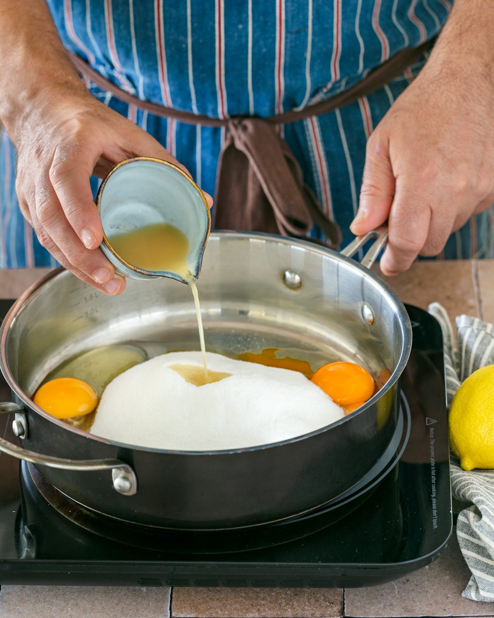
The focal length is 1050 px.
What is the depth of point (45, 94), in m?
0.66
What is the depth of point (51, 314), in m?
0.68
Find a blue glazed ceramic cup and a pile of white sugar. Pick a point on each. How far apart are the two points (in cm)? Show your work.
Blue glazed ceramic cup: pixel (152, 206), depth ≈ 62.9 cm
Pile of white sugar: pixel (210, 405), depth ≈ 59.7 cm
Gap in the image plane ≈ 12.2 cm
Depth gap = 62.9 − 59.7 = 3.2 cm
Total distance = √(gap in the image plane² + depth gap²) = √(12.2² + 3.2²) = 12.6 cm
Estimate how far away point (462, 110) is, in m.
0.69
